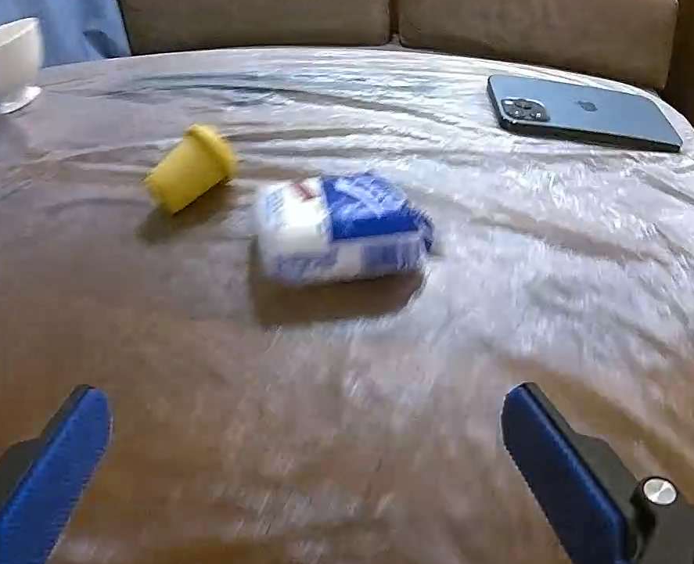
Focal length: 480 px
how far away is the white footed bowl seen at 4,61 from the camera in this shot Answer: 30.4 centimeters
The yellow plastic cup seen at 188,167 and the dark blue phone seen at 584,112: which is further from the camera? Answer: The dark blue phone
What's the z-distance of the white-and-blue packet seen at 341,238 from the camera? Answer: 19.1 centimeters
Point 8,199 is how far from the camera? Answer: 25.6 centimeters
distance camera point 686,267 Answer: 20.5 centimeters
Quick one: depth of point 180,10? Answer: 134.8 centimeters
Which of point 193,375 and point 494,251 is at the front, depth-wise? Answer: Point 193,375
